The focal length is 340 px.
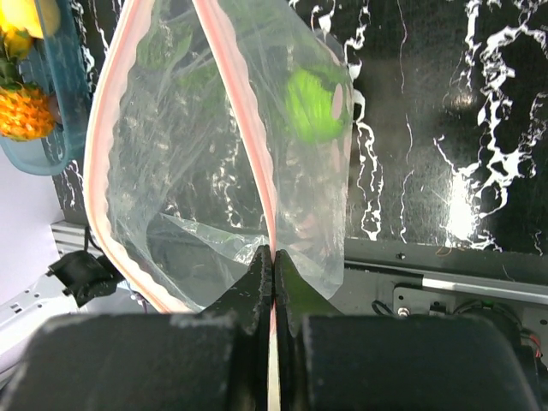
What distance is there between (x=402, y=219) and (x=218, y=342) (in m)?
0.391

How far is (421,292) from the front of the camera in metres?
0.399

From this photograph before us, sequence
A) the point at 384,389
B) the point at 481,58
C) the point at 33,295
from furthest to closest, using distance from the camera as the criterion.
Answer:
the point at 33,295
the point at 481,58
the point at 384,389

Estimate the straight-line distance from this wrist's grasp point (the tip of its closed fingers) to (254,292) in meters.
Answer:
0.057

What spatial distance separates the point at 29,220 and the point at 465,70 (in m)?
0.914

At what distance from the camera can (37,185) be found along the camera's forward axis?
79.5 cm

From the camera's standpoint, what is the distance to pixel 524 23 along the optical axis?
291mm

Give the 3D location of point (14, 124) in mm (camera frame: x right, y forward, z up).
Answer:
(-474, 598, 153)

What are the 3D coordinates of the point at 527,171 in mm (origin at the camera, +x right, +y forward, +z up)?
(242, 320, 36)

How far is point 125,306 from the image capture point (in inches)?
29.92

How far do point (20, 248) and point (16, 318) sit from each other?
368 millimetres

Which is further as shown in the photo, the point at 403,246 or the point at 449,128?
the point at 403,246

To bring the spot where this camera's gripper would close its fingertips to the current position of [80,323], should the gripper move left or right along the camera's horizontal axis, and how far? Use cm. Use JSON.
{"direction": "left", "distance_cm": 1.8}

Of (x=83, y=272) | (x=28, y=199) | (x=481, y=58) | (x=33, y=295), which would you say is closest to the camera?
(x=481, y=58)

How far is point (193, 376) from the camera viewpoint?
0.100ft

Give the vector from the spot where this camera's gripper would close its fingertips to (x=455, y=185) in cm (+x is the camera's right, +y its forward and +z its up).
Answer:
(19.2, 20.6, 4.5)

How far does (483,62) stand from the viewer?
31.2 cm

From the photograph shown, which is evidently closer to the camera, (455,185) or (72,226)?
(455,185)

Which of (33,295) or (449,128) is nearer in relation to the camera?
(449,128)

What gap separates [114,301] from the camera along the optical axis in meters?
0.781

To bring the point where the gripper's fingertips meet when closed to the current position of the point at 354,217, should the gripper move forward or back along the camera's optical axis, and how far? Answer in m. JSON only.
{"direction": "forward", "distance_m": 0.273}

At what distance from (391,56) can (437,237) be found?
204 millimetres

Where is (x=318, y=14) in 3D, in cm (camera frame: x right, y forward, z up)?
(4.6, 37.4, 21.8)

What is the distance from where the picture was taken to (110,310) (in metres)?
0.801

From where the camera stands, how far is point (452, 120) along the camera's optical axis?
33.9cm

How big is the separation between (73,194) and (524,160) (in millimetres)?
808

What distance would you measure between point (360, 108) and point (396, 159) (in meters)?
0.071
